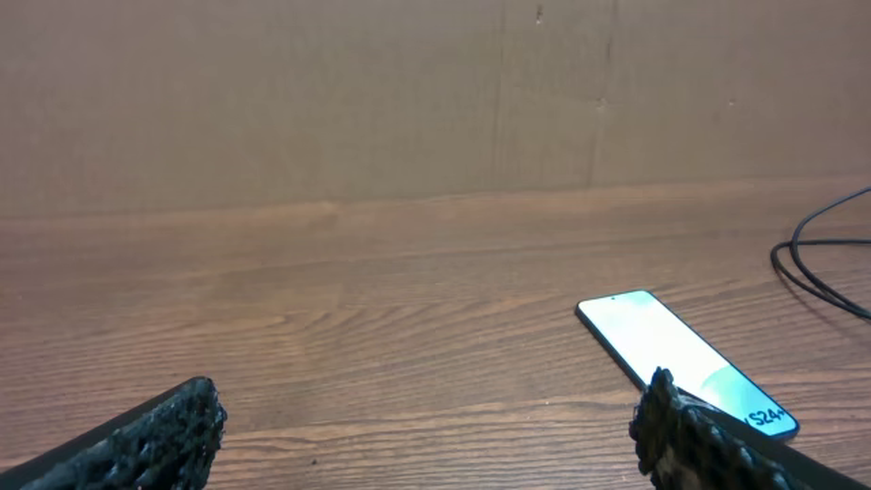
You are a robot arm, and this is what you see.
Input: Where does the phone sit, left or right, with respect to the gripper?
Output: Right
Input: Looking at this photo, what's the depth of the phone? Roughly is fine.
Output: 35cm
